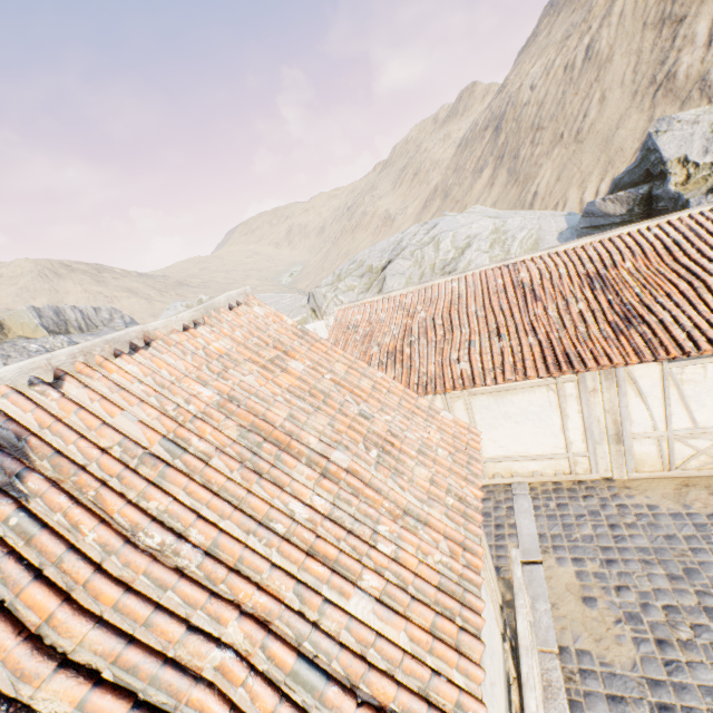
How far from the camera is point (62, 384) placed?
305cm

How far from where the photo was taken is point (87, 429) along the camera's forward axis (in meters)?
2.85

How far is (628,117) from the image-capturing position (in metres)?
32.1

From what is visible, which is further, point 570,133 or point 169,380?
point 570,133

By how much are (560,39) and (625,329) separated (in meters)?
65.1

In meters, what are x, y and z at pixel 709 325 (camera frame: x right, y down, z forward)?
(5.63, -0.49, 5.69)

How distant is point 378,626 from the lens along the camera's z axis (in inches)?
103

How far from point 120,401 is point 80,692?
2046 millimetres

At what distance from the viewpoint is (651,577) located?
5586mm

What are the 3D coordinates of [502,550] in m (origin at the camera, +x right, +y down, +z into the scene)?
(2.79, 3.71, 6.80)

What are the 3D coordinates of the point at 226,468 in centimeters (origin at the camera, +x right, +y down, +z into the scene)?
(-113, 97, 310)

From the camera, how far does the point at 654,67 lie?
3209cm

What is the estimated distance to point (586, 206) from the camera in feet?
57.8

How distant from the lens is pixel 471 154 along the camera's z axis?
58406 millimetres

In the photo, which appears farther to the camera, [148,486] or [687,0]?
[687,0]

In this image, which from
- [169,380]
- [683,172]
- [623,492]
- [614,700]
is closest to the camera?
[169,380]

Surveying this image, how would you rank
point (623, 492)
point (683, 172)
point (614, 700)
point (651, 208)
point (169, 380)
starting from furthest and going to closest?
point (651, 208), point (683, 172), point (623, 492), point (614, 700), point (169, 380)

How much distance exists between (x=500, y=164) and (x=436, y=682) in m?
56.6

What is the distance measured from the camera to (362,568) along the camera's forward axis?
2852 millimetres

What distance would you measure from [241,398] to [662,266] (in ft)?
27.0

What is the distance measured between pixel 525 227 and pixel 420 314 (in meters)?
16.3

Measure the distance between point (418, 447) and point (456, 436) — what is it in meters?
0.88

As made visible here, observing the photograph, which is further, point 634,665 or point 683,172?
point 683,172
